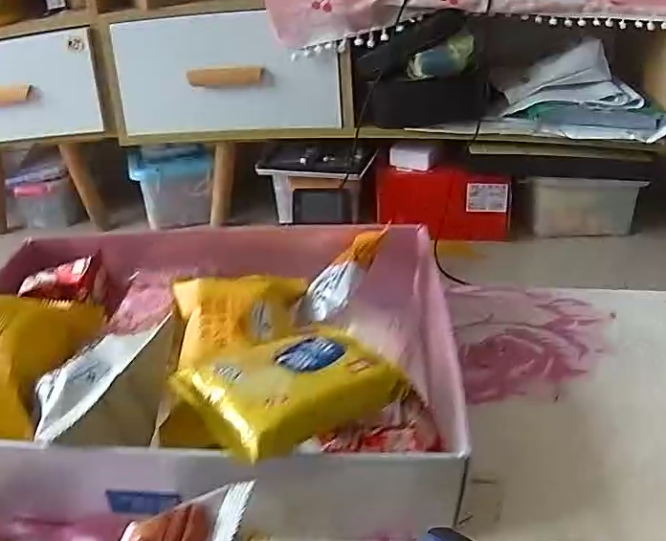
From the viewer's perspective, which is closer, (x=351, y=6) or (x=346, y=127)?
(x=351, y=6)

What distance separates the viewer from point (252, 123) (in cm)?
115.4

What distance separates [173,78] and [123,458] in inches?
37.85

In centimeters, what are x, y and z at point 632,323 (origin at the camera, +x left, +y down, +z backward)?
(-18.8, 2.7, -41.5)

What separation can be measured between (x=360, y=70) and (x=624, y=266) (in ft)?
1.780

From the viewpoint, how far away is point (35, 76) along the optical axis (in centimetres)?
111.3

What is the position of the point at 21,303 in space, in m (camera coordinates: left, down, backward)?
(0.152, 0.014, -0.326)

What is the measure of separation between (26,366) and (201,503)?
12.9 centimetres

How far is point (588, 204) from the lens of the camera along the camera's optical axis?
120.8cm

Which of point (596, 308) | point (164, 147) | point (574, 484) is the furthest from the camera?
point (164, 147)

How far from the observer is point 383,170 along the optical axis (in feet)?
3.898

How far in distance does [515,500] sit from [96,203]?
113.9 cm

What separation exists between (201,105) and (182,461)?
37.88 inches

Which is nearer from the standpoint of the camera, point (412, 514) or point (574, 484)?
point (412, 514)

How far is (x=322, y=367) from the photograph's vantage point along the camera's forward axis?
0.922 feet

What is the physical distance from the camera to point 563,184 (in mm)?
1188

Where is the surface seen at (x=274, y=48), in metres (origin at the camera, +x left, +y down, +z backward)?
(0.082, -0.351, -1.086)

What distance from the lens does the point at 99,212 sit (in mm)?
1288

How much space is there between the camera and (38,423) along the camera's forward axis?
28.1 centimetres

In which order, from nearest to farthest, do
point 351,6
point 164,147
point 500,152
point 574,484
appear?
point 574,484 < point 351,6 < point 500,152 < point 164,147

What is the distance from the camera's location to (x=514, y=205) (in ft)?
4.116

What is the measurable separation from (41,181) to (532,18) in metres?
0.923
